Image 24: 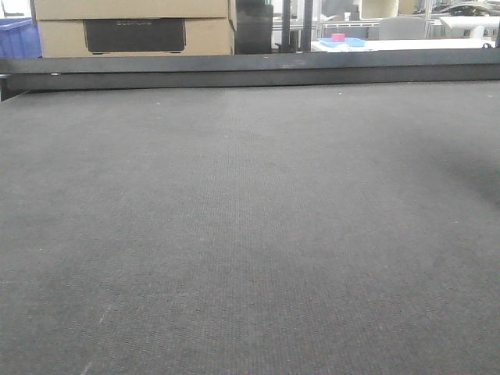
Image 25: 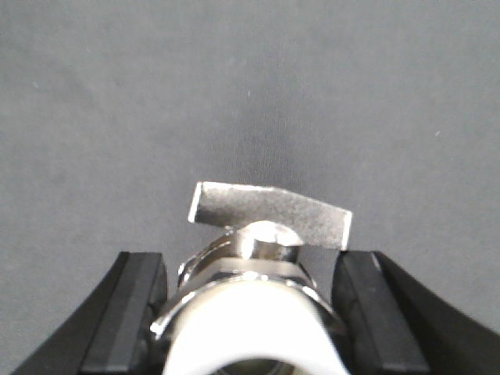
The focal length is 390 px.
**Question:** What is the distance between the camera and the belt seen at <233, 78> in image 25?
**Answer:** 52.4 centimeters.

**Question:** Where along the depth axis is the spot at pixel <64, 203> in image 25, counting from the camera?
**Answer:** 44.4 centimeters.

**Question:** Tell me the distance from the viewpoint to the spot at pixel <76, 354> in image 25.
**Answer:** 7.5 centimeters.

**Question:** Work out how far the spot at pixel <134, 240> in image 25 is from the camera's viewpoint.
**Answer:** 43.1 centimeters.

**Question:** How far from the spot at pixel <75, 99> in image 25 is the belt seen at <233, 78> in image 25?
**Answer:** 20.7 centimeters.

